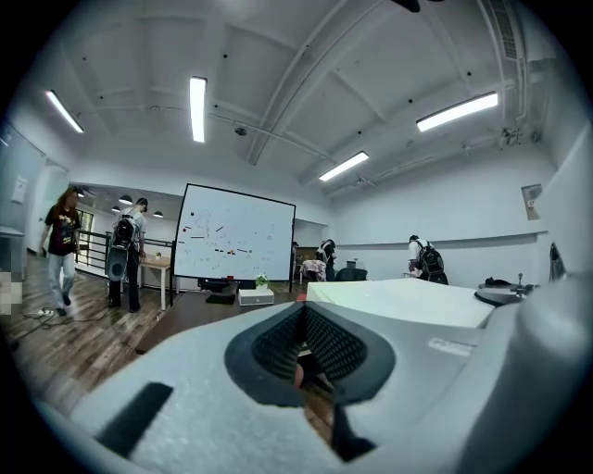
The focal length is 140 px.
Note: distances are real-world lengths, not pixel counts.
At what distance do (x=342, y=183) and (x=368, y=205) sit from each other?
3.332 feet

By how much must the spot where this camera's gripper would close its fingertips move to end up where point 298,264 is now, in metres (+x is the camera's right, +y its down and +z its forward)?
(-0.012, 1.070, 5.216)

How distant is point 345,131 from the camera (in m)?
2.338

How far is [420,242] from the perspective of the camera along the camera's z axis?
180.5 cm

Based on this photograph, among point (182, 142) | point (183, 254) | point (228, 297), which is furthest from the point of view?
point (182, 142)

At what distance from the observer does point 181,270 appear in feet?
3.552

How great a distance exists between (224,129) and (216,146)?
2.453 ft

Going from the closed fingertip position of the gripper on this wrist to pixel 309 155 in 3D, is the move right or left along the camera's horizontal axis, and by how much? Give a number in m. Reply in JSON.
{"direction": "right", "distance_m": 0.262}

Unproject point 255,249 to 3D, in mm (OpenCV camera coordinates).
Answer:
(-462, 151, 1439)

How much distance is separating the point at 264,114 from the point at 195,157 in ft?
6.904

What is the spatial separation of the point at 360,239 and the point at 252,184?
10.839 feet

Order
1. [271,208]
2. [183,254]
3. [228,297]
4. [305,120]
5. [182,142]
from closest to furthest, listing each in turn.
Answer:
[228,297]
[183,254]
[271,208]
[305,120]
[182,142]

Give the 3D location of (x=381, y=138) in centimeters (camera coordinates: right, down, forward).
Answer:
(159.1, -188.1, 215.2)

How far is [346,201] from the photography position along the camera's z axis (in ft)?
14.017

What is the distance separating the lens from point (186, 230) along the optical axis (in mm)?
1138

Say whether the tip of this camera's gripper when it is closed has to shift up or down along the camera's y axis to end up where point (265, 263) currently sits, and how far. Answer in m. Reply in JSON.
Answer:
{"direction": "down", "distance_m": 0.252}

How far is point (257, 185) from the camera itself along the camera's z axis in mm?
3536

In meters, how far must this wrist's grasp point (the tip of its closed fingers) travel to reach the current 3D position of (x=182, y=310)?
0.977

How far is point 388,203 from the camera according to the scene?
3084 millimetres

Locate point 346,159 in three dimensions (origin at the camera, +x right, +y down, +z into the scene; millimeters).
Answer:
(896, -1416, 2349)

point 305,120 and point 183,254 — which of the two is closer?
point 183,254

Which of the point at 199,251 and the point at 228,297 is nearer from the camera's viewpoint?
the point at 228,297

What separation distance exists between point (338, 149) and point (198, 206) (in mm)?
3043

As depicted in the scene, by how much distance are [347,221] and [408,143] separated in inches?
103.04

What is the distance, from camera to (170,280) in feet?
3.382

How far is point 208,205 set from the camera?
4.088 feet

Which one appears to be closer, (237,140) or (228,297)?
(228,297)
